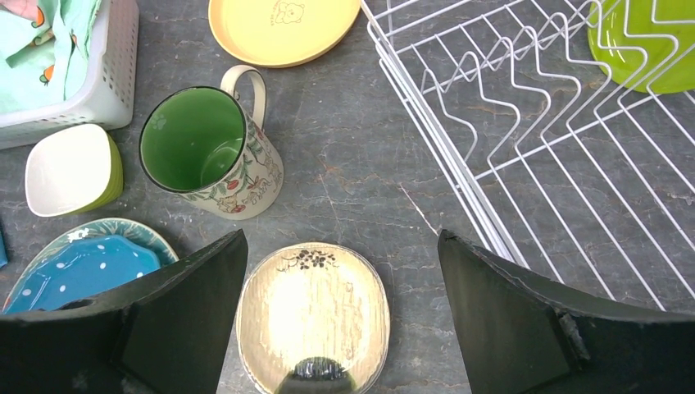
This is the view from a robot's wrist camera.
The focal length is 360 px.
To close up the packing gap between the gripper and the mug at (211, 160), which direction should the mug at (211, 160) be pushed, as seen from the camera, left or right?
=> Right
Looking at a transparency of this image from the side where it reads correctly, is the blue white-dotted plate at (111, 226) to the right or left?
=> Left
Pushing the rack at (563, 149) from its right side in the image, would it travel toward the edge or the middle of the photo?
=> The middle
